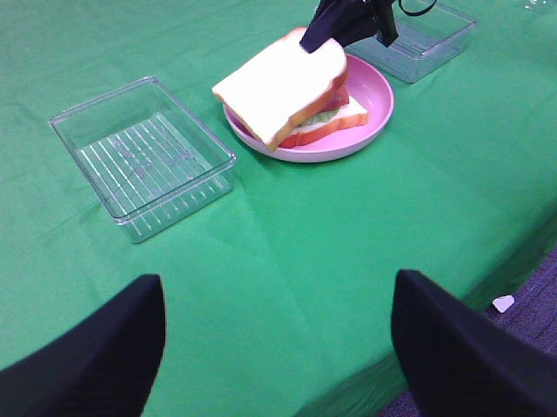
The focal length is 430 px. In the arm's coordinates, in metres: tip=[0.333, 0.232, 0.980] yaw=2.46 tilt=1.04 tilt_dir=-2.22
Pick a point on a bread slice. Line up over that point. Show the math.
Bread slice: at (285, 84)
Going straight down, the gripper lands: below the image
Gap right in the image ≈ 0.005 m
Gap up in the image ≈ 0.335 m
Image right, in the arm's axes = (cos(yaw), sin(yaw)) = (cos(2.46), sin(2.46)) = (-0.777, 0.630)
Image up, in the arm's axes = (-sin(yaw), cos(yaw)) = (-0.630, -0.777)
Move = gap right × image right + gap up × image up = 0.005 × (-0.777, 0.630) + 0.335 × (-0.630, -0.777) = (-0.215, -0.257) m
New position = tip + move = (0.333, 0.232) + (-0.215, -0.257) = (0.118, -0.025) m
Distance to move = √((-0.215)² + (-0.257)²) = 0.335 m
Lined up before the move (within 0.02 m)? 0.335 ≥ 0.02, so no
